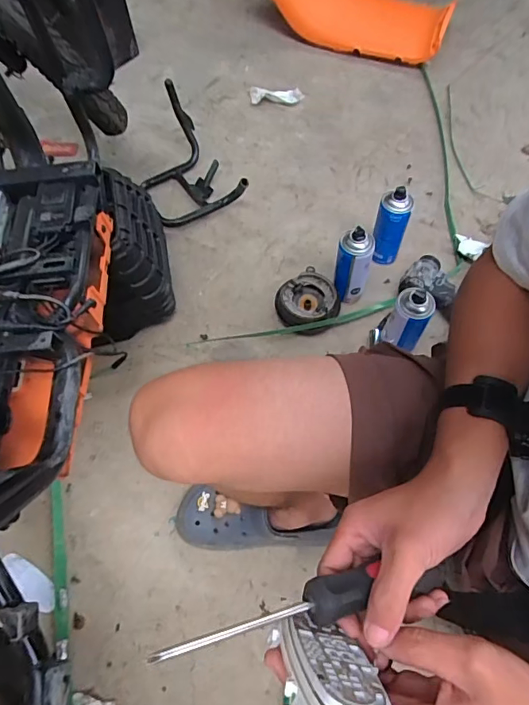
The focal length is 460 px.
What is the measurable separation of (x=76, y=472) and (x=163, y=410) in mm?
520

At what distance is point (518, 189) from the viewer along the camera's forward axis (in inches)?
42.84

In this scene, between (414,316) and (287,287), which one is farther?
(287,287)

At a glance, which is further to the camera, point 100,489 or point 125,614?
point 100,489

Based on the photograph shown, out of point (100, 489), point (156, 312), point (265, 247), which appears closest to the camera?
point (100, 489)

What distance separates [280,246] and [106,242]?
1.362 feet

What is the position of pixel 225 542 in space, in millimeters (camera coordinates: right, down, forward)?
(-59, 291, 713)

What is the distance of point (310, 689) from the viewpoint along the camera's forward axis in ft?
0.75

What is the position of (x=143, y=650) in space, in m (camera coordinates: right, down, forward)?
(-0.172, 0.426, 0.674)

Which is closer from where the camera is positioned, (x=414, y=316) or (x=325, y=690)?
(x=325, y=690)

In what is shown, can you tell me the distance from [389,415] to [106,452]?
584 mm

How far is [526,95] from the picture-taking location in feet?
4.37

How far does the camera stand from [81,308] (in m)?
0.63

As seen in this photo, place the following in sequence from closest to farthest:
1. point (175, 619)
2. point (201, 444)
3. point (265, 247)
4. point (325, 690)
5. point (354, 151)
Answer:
point (325, 690)
point (201, 444)
point (175, 619)
point (265, 247)
point (354, 151)

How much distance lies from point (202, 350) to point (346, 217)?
1.548 ft

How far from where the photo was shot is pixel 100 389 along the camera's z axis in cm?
87.4

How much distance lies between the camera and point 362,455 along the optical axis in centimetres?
39.0

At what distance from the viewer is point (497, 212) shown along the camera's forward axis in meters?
1.07

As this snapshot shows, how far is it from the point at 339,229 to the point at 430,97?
584mm

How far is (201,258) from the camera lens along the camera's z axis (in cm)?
102.9

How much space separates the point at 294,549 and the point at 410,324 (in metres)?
0.41

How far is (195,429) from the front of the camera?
13.91 inches

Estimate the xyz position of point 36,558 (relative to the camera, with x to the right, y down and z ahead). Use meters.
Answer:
(-0.347, 0.316, 0.734)
